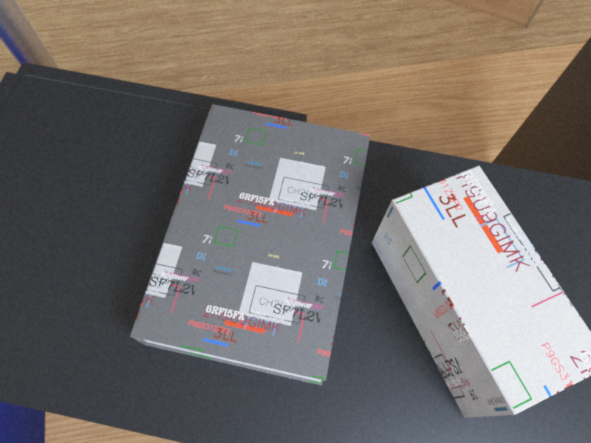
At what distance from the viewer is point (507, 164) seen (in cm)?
72.1

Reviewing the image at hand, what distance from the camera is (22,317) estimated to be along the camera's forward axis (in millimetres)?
329

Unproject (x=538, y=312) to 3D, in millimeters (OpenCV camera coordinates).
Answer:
(135, 51, 264)

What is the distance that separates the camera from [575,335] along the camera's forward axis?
25.9 centimetres

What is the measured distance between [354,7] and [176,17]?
2.308ft

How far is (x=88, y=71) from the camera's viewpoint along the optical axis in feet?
5.67

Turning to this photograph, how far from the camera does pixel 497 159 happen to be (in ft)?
2.59

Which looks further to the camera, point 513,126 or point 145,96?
point 513,126

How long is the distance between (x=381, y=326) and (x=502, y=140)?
2.234ft

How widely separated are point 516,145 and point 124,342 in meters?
0.62

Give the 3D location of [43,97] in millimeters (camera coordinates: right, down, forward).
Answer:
(-215, -106, 404)

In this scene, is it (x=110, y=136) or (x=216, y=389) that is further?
(x=110, y=136)

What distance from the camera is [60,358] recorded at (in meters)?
0.32

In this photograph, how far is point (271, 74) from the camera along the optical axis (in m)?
1.75

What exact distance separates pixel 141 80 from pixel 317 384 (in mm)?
1638

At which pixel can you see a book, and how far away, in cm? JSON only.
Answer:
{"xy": [258, 246], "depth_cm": 32.1}

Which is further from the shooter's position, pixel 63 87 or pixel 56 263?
pixel 63 87

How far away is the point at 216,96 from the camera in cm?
91.2
